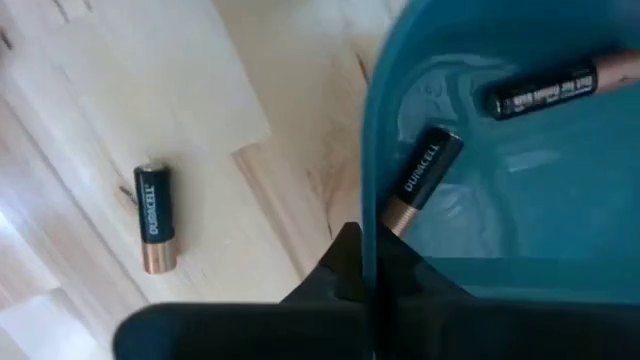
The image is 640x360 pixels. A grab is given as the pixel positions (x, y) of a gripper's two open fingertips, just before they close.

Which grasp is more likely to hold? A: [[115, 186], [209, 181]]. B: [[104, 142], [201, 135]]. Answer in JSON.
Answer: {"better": "A", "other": "misses"}

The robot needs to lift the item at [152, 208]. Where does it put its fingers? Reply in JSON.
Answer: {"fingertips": [[124, 214], [205, 220]]}

